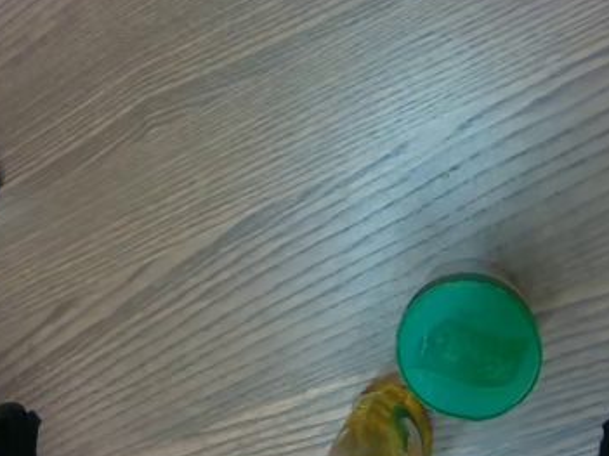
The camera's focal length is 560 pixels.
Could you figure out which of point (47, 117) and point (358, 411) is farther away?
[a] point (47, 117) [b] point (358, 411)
[a]
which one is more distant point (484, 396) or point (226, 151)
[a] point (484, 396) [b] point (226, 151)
[b]
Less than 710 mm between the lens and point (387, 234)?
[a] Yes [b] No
[a]
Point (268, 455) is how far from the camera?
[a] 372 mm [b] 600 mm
[a]
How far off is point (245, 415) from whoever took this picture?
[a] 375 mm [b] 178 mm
[a]
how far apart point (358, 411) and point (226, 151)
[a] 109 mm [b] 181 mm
[b]
